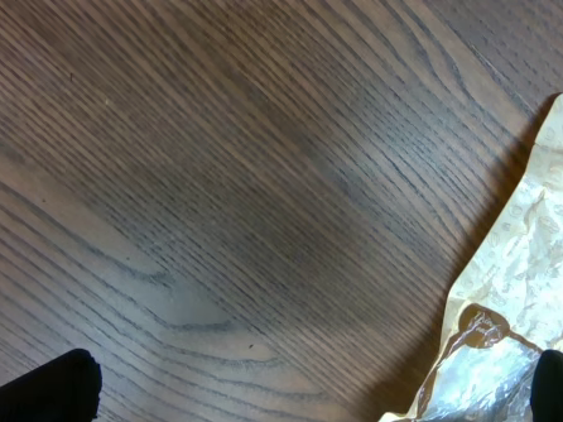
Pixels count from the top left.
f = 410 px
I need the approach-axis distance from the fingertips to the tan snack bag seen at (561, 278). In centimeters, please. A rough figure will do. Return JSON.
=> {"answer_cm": 10}
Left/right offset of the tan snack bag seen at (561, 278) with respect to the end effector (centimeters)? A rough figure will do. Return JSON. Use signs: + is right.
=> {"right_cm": 12}
